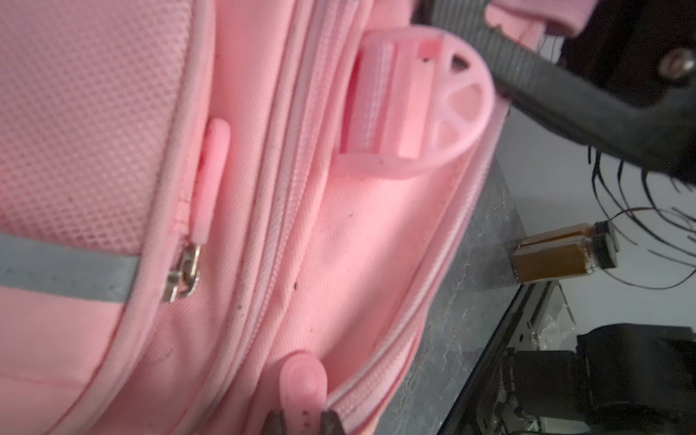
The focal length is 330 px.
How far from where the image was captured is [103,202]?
63 millimetres

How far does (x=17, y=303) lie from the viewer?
0.058 meters

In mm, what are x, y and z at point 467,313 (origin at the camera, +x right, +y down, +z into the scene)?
(126, 98, 381)

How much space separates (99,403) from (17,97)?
66 mm

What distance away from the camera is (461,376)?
0.340 m

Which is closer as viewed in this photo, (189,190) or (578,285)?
(189,190)

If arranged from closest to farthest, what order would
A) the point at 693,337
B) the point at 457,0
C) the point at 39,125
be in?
the point at 39,125, the point at 457,0, the point at 693,337

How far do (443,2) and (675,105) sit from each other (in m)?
0.063

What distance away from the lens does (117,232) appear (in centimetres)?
6.5

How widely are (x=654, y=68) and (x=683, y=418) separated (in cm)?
31.3

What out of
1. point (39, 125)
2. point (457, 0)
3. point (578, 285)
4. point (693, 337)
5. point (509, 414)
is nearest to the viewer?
point (39, 125)

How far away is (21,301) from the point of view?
0.058m

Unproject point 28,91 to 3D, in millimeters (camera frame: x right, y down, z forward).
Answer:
(-63, -23, 58)

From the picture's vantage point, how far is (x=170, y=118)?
0.067 m

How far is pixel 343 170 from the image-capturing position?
0.086m

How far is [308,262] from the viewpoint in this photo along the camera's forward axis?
0.092 meters

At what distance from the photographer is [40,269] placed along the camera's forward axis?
59 mm

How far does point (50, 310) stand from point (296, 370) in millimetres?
58

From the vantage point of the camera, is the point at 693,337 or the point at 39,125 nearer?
the point at 39,125

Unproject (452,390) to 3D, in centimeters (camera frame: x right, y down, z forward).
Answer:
(9.5, 15.3, 32.2)

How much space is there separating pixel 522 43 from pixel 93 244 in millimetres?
111

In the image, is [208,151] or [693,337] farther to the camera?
[693,337]
